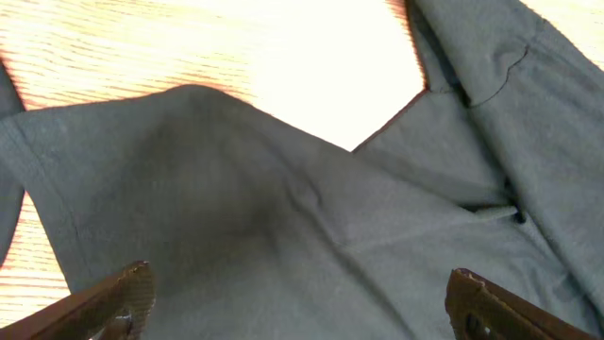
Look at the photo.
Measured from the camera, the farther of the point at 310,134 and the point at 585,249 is the point at 585,249.
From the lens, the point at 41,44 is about 21.1 cm away.
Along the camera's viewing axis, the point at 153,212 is 23.6 cm out.
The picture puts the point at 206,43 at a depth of 22.4 cm.
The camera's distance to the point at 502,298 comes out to 7.2 cm.
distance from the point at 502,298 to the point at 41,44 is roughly 29.2 cm
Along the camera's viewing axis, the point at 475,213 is 27.1 cm out.
